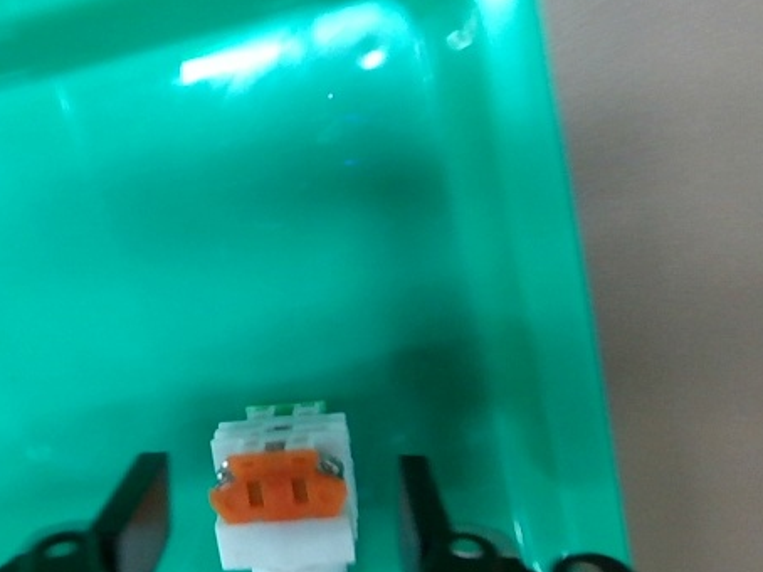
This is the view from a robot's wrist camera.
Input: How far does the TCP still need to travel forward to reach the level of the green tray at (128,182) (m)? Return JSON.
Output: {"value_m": 0.024}
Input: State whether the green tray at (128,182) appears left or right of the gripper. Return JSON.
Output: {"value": "left"}
